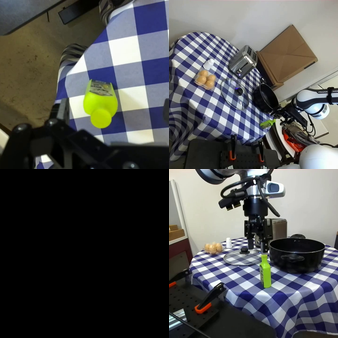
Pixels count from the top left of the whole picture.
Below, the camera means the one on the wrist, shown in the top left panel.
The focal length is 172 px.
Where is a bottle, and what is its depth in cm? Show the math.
Pixel: (100, 100)
Opposite edges: (83, 101), (117, 107)
Span in pixels = sqrt((117 - 83)**2 + (107 - 101)**2) = 35 px
Actual span ~ 3.9 cm
Depth = focal length * actual span / span in pixels = 172 * 3.9 / 35 = 19.2 cm
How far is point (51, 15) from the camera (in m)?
1.010
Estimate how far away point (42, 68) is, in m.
1.102
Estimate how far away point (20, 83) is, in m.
1.148
